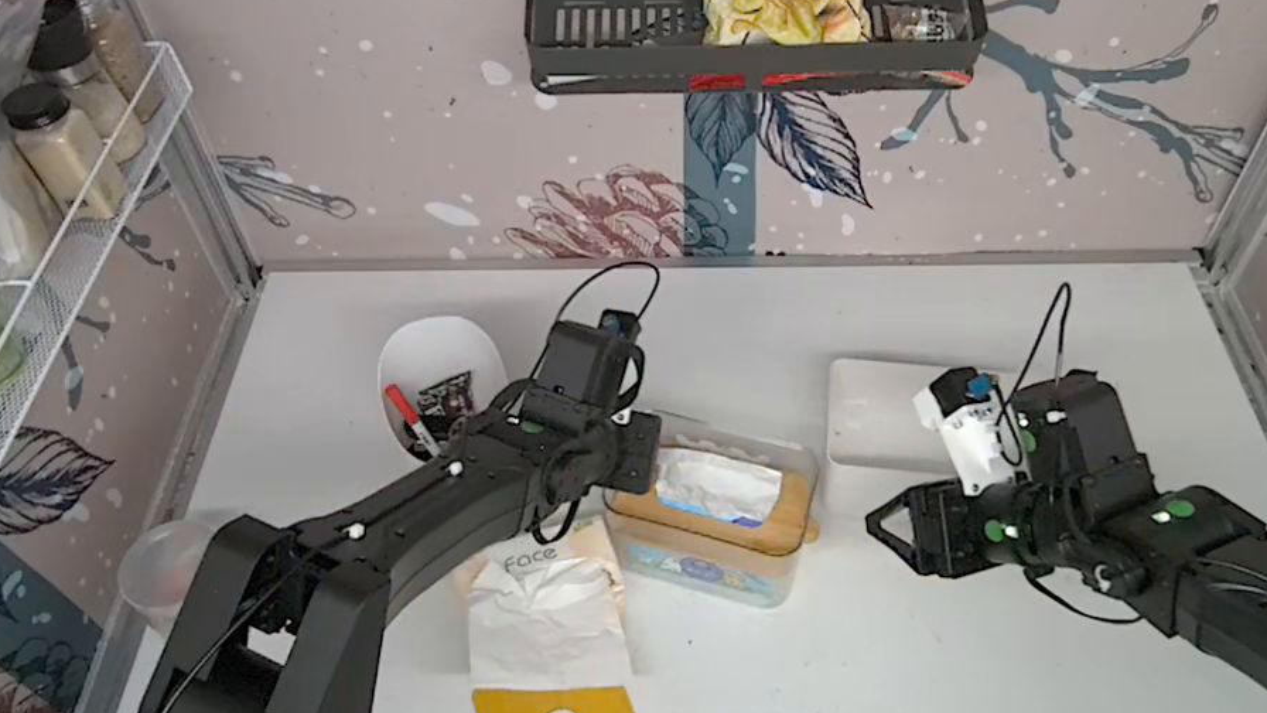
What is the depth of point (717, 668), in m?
0.92
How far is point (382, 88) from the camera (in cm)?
110.1
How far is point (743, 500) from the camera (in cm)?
91.7
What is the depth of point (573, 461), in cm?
70.8
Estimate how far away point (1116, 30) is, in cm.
108.0
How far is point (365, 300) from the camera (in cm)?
121.9
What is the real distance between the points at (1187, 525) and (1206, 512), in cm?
1.7
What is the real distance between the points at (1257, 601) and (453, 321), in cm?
67.6
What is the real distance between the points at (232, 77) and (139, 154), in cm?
24.6
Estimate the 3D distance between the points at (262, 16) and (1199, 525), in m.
0.96
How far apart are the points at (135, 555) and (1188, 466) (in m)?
1.01
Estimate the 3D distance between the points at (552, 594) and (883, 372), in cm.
39.9
